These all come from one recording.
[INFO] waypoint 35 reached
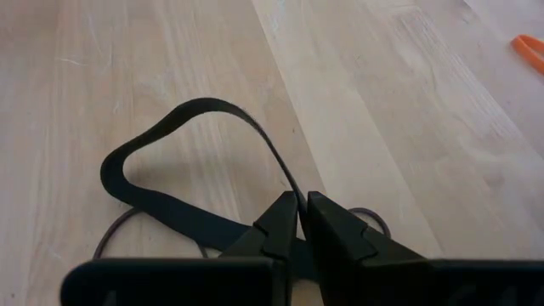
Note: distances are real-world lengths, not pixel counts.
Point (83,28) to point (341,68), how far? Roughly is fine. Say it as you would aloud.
Seven inches.
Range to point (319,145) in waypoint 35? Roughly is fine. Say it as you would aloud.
Six inches.
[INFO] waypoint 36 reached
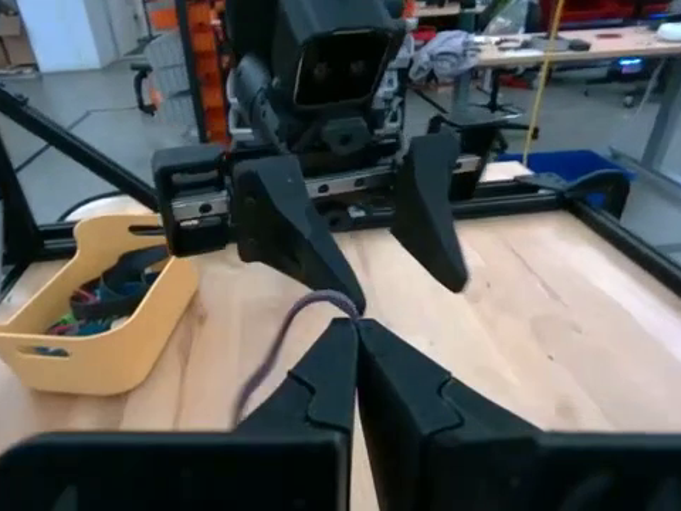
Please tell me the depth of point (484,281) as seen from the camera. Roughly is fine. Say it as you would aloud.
Twenty inches.
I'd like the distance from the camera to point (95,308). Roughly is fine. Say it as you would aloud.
Fifteen inches.
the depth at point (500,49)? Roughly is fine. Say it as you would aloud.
Eighty-six inches.
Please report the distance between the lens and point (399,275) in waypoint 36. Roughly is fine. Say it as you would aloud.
Twenty inches.
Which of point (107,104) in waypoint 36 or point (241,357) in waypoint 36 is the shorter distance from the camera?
Point (241,357) in waypoint 36.
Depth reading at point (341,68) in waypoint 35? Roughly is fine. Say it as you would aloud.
Seven inches.
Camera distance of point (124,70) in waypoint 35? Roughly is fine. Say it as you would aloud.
Seven inches.
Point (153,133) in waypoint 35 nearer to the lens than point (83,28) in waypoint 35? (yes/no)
Yes.
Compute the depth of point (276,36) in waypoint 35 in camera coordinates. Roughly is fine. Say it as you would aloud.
Eight inches.
